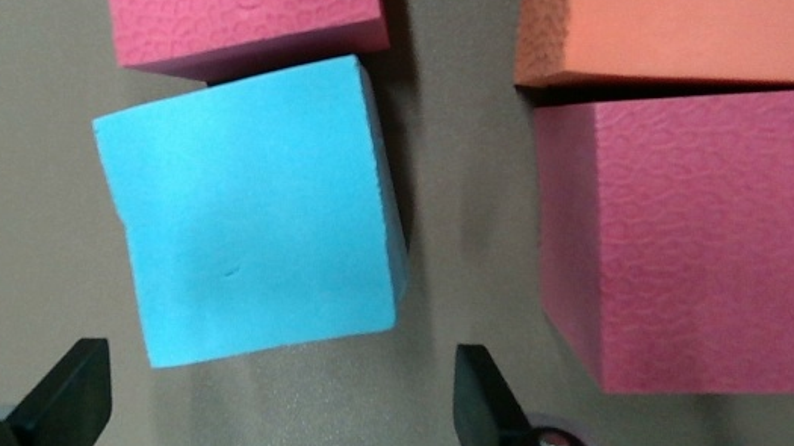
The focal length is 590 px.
Need to align with the light blue block at pixel (253, 191): what's my horizontal and vertical correction? I need it in mm. Use signs: + is right and up.
Answer: -4, 57
Quick sanity check: is the pale pink block at pixel (670, 195) closer than 50 mm to the end effector tips?
Answer: no
